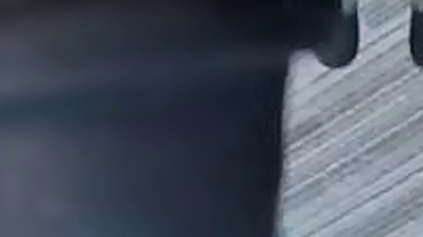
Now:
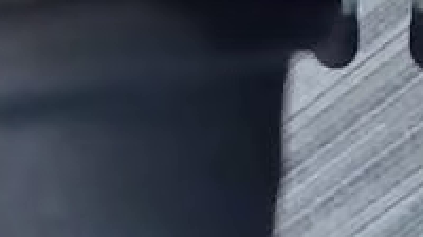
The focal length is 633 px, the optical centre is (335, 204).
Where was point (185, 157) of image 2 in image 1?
on the gripper
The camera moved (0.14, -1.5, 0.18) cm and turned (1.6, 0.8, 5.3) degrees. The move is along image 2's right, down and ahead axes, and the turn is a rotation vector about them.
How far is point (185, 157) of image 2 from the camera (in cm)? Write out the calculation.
In image 1: it moves with the camera, so can't triangulate
Depth by eye ≈ 5.0 cm
